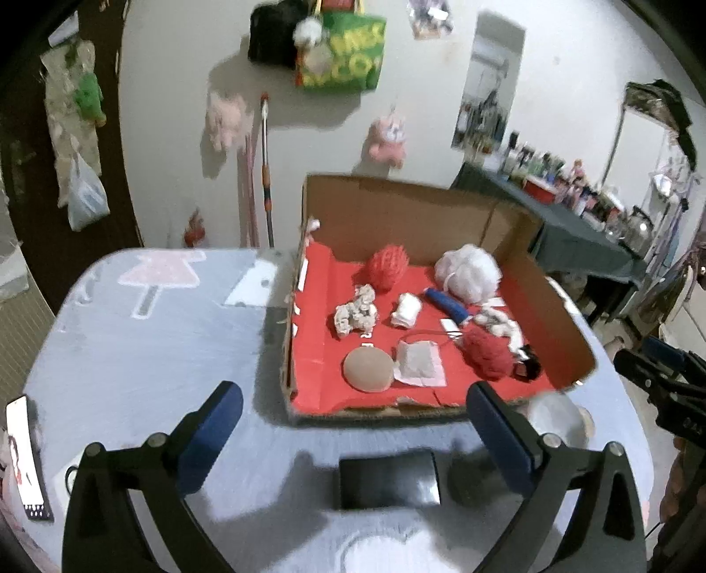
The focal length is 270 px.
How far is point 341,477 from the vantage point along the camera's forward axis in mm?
148

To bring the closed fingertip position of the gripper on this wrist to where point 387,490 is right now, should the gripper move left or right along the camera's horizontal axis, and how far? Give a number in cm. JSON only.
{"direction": "right", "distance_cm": 2.2}

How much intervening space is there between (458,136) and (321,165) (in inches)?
28.00

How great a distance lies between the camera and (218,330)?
0.291 metres

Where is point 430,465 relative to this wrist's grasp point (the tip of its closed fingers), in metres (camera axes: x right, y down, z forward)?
(0.053, 0.075, 0.027)

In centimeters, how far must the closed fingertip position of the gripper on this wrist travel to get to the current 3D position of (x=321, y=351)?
14.5

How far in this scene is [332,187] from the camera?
337 millimetres

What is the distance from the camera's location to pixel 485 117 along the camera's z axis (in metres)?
1.012

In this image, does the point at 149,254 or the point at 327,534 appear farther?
the point at 149,254

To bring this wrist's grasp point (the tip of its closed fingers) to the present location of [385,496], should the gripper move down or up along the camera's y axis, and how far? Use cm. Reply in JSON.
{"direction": "down", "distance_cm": 8.7}

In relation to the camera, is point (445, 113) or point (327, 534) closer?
point (327, 534)

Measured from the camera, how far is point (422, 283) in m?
0.401

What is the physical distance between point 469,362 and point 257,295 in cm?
28.2

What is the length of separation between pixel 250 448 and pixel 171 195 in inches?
58.83

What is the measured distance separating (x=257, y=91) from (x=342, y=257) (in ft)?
3.530

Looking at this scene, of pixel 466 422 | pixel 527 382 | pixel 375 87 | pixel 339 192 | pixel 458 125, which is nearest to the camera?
pixel 466 422

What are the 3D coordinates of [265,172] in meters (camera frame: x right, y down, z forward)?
(-0.380, -0.578, 1.027)

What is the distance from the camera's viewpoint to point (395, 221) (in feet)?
1.239

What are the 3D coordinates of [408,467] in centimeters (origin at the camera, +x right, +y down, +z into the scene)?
(3.7, 10.9, 15.6)

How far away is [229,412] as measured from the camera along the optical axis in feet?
0.302

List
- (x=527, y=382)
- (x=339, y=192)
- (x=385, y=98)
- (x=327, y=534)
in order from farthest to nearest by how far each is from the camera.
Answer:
(x=385, y=98), (x=339, y=192), (x=527, y=382), (x=327, y=534)

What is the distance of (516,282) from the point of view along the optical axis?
1.325ft

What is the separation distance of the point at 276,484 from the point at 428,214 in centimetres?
38.2

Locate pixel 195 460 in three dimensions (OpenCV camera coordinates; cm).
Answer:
(-4.9, 4.8, 6.3)

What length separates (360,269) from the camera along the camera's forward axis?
410 millimetres

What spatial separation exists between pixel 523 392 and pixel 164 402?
406 millimetres

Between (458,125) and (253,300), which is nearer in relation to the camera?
(253,300)
